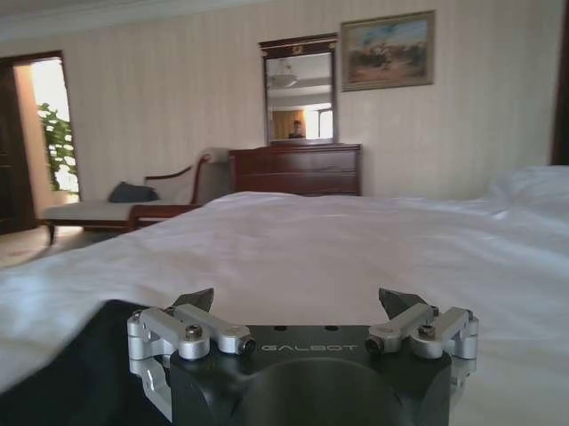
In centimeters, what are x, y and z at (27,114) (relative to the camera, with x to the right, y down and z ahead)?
(-306.9, -124.0, 417.5)

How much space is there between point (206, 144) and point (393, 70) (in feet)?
6.305

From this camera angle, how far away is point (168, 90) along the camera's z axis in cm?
360.3

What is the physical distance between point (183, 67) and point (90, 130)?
1325 mm

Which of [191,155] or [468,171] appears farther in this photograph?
[191,155]

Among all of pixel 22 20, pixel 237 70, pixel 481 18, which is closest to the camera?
pixel 481 18

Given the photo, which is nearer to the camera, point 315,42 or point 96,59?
point 315,42

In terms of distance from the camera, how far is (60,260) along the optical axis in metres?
0.611

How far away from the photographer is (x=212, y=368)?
0.363 ft

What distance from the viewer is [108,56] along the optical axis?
145.03 inches

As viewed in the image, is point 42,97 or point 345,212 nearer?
point 345,212

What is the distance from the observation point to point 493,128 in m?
2.977

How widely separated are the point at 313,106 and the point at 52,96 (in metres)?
3.194

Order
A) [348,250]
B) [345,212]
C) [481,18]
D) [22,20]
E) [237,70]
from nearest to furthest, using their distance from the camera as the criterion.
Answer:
[348,250]
[345,212]
[481,18]
[237,70]
[22,20]

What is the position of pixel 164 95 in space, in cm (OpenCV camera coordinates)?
(-120.8, -126.4, 362.0)

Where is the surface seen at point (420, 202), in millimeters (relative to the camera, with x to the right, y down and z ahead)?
(500, -47, 1239)

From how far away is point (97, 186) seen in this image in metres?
3.962

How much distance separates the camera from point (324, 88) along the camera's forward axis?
126.28 inches

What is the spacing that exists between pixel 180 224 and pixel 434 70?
2.930m

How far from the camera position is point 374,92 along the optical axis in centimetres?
315.3

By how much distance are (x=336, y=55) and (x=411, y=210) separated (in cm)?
259.1

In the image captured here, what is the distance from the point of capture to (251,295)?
1.457 feet

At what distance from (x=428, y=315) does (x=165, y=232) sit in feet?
2.505
